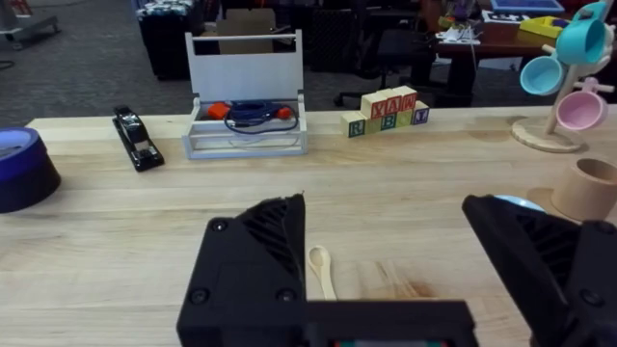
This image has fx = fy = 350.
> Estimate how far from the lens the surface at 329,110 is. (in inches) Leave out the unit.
101.4
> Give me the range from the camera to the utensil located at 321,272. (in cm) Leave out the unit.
36.1
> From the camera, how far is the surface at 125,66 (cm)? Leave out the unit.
346.0
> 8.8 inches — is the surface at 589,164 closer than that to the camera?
No.
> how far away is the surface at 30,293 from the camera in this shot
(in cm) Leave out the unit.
34.8
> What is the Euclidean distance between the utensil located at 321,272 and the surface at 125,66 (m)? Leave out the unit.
3.772
